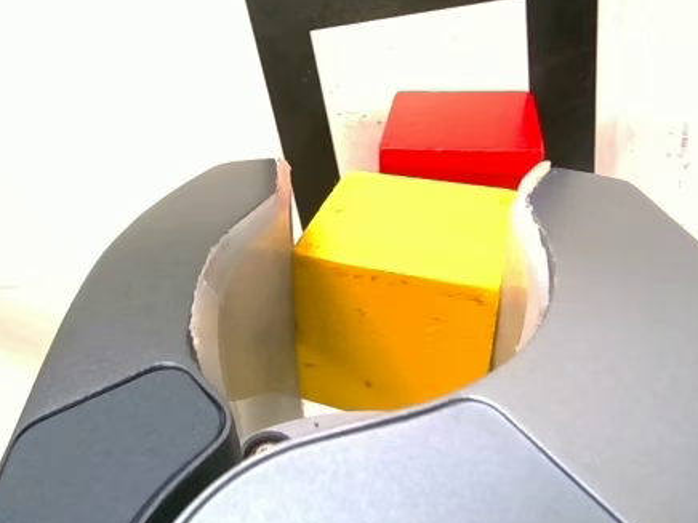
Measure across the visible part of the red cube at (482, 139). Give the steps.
Real size: about 4.0 cm
Edges: (381, 139), (541, 139)
Size in pixels = 541 - 381 = 160 px
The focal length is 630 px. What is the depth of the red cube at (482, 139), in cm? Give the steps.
Depth = focal length * real size / size in pixels = 630 * 4.0 / 160 = 15.8 cm
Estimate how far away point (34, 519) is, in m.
0.062
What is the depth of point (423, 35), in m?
0.182
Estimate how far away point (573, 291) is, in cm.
7.6
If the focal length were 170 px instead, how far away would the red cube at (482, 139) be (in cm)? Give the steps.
Depth = focal length * real size / size in pixels = 170 * 4.0 / 160 = 4.2 cm
